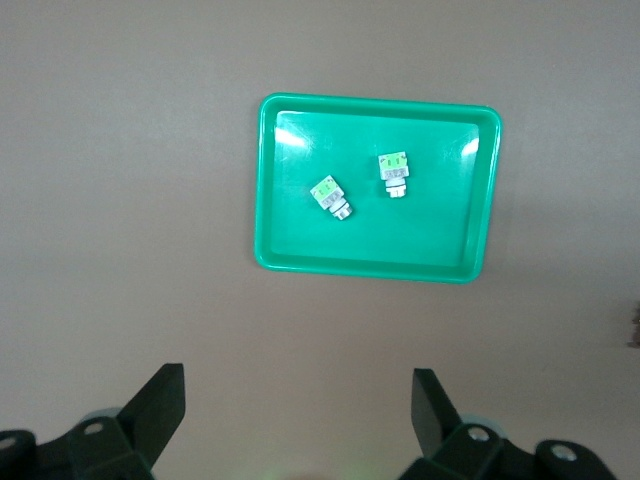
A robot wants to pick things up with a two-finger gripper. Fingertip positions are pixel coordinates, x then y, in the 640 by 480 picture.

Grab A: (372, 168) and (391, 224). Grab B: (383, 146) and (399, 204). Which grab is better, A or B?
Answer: B

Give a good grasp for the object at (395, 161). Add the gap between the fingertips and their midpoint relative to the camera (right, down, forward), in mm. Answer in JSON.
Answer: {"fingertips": [[372, 178], [412, 172]], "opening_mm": 58, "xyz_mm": [101, -101, 566]}

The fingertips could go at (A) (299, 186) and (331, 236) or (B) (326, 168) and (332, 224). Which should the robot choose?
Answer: B

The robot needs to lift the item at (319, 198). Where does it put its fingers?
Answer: [[318, 211], [348, 186]]

